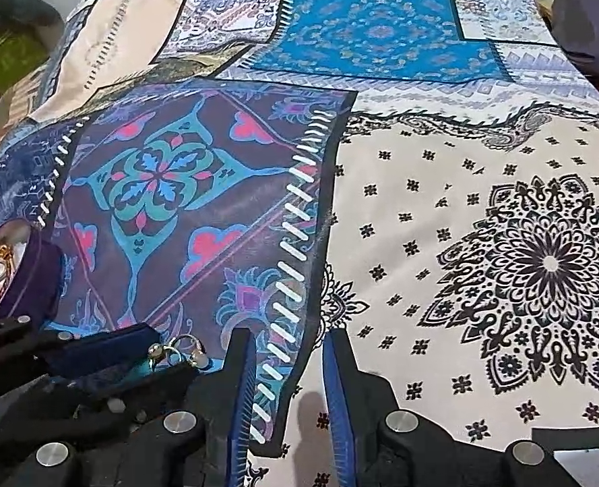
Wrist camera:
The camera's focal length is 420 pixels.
Input: Between the spot at pixel (296, 465) and the earrings at (178, 351), which is further from where the shot was taken?
Output: The earrings at (178, 351)
Input: Along the viewing direction, how far away is the spot at pixel (397, 411)?
Output: 0.081 metres
Input: Where along the depth axis is the spot at pixel (415, 423), counting from the camera?
Output: 0.077 metres
Input: I'd like the distance from the camera to the spot at pixel (131, 425).
Output: 0.134 metres
Input: Is the spot at pixel (224, 203) out past 0.1 metres from the camera? True or false?
Output: True
Input: Where along the depth axis is the spot at pixel (71, 131), counting from the camera?
Output: 0.298 metres
Input: From this vantage point, how far off is the spot at pixel (31, 216)?
Output: 0.275 metres
Input: So how far is the spot at pixel (31, 216) from the earrings at (178, 351)?
Output: 0.182 metres
